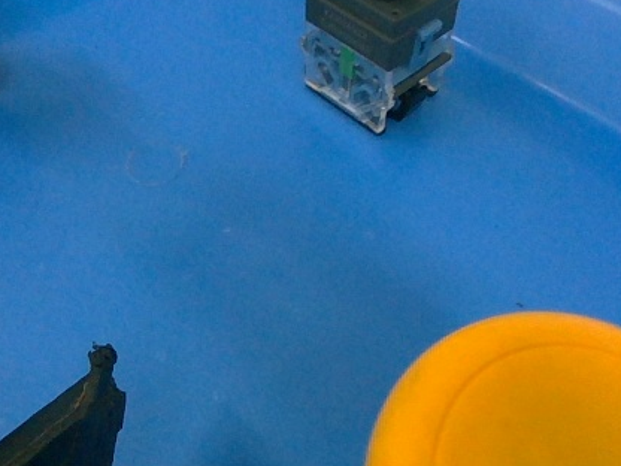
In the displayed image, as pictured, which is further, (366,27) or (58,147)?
(58,147)

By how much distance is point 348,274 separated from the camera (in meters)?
0.15

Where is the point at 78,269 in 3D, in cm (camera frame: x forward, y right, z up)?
(14.9, -5.9, -0.9)

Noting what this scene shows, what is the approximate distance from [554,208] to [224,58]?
0.375 ft

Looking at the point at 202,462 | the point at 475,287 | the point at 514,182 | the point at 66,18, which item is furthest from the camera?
the point at 66,18

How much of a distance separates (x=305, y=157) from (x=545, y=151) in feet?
0.23

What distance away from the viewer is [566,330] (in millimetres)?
60

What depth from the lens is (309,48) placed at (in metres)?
0.17

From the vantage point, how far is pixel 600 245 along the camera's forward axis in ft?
0.51

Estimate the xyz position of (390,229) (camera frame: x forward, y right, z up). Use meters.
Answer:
(0.158, 0.021, 0.001)

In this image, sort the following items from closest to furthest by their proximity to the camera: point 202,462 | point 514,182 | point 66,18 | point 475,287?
point 202,462 → point 475,287 → point 514,182 → point 66,18

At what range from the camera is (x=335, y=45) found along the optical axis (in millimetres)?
167

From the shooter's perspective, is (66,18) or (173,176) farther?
(66,18)

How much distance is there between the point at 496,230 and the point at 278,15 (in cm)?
11.2

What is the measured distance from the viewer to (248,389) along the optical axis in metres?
0.13

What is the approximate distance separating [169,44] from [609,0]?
0.14 meters

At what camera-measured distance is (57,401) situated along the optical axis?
0.09m

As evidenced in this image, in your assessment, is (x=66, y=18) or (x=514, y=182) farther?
(x=66, y=18)

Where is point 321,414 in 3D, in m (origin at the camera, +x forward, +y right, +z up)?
(0.128, 0.002, -0.039)

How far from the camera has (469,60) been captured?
0.20 metres

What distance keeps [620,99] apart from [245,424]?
14.3cm

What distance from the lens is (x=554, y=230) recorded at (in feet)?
0.52

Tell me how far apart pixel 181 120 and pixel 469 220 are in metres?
0.09
